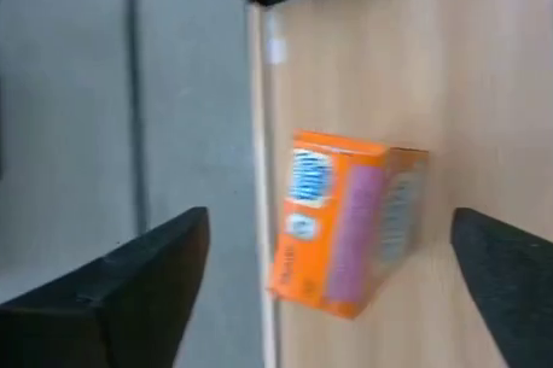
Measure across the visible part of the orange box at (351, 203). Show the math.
True size: about 6.9 cm
Opposite edges: (332, 312), (363, 141)
Size in pixels = sqrt((363 - 332)^2 + (312 - 141)^2) = 174 px
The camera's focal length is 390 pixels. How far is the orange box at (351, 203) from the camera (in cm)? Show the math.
Distance = focal length * true size / size in pixels = 390 * 6.9 / 174 = 15.5 cm
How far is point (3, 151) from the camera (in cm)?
193.8
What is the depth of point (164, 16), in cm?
146.5
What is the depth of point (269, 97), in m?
0.31
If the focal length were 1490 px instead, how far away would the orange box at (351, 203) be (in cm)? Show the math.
Distance = focal length * true size / size in pixels = 1490 * 6.9 / 174 = 59.1 cm
